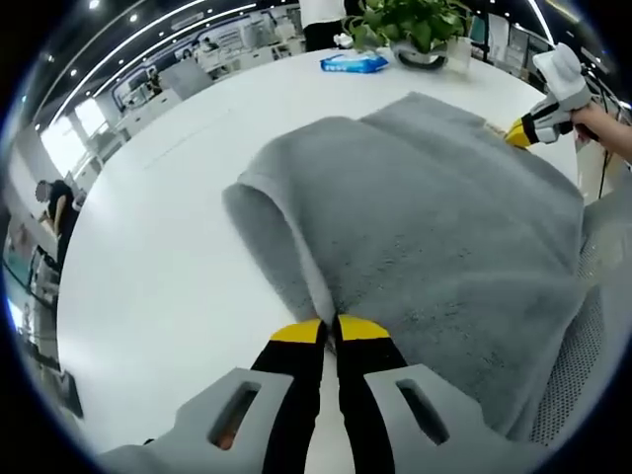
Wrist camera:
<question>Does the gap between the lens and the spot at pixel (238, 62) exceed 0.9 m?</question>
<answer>Yes</answer>
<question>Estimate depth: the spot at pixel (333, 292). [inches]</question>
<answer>5.2</answer>
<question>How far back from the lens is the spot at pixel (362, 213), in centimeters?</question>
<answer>16.0</answer>
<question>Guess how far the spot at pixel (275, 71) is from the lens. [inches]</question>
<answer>22.3</answer>
